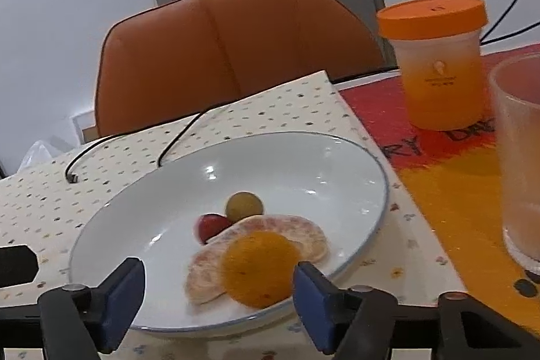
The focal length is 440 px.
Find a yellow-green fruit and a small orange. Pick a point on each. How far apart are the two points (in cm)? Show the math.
Yellow-green fruit: pixel (244, 203), depth ≈ 29.0 cm
Small orange: pixel (257, 267), depth ≈ 20.5 cm
Difference across the image ≈ 2.3 cm
Depth difference = 29.0 − 20.5 = 8.5 cm
Straight-line distance = √(difference across the image² + depth difference²) = √(2.3² + 8.5²) = 8.8 cm
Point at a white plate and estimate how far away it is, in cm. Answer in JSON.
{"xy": [328, 180], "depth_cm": 29.3}
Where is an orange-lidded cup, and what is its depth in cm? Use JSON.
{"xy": [431, 33], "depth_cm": 30.3}
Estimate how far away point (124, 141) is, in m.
0.578
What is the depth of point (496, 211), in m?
0.234
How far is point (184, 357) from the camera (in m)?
0.215
